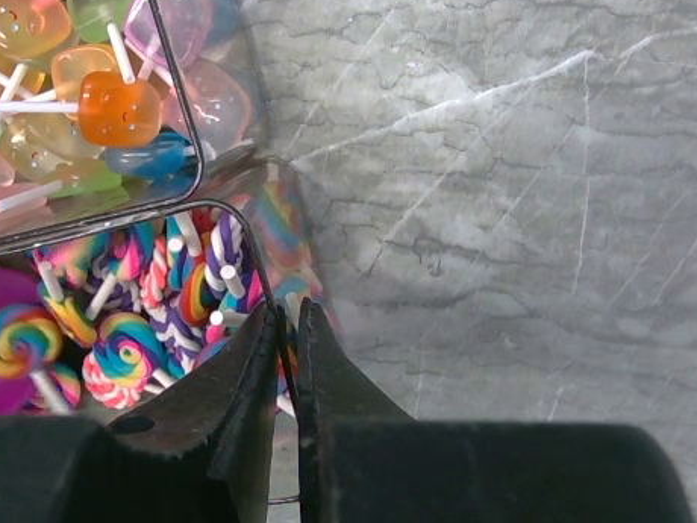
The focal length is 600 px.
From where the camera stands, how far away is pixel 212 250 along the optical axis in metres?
0.180

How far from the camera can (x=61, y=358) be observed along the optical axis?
213 mm

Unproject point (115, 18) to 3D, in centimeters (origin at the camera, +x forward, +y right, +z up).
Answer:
(17.6, -7.1, 7.5)

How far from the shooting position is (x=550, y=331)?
18.8cm

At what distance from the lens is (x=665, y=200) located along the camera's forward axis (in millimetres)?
171

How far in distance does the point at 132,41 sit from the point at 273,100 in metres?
0.047

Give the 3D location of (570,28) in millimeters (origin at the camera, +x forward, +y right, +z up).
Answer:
(159, 59, 62)

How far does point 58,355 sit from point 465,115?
0.539 feet

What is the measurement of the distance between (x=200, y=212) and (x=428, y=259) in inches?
2.85

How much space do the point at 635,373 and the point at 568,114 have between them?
0.083 metres

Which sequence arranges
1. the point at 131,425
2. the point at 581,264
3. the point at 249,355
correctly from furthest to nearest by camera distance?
1. the point at 581,264
2. the point at 249,355
3. the point at 131,425

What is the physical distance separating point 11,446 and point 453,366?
173 mm

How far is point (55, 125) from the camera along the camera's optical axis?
18.6 cm

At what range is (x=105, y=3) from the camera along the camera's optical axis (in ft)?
0.576

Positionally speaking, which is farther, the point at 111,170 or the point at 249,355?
the point at 111,170

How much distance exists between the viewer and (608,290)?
0.594 feet

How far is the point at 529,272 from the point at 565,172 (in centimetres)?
3.1

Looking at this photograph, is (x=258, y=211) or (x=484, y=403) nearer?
(x=258, y=211)

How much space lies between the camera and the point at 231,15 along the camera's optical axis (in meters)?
0.168

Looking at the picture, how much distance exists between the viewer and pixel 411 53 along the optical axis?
0.543 feet

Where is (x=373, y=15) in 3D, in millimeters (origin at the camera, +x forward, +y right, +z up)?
(163, 7, 68)

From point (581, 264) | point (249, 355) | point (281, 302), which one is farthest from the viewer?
point (581, 264)

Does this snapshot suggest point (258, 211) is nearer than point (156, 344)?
Yes
